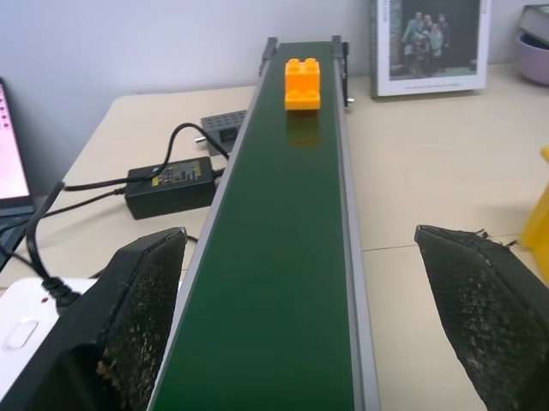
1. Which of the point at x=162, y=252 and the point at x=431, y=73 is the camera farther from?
the point at x=431, y=73
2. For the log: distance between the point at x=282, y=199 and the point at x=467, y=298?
16 centimetres
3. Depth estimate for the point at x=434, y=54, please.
48 centimetres
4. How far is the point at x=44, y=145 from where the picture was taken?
67 centimetres
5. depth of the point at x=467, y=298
8 centimetres
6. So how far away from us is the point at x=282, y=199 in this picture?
23 centimetres
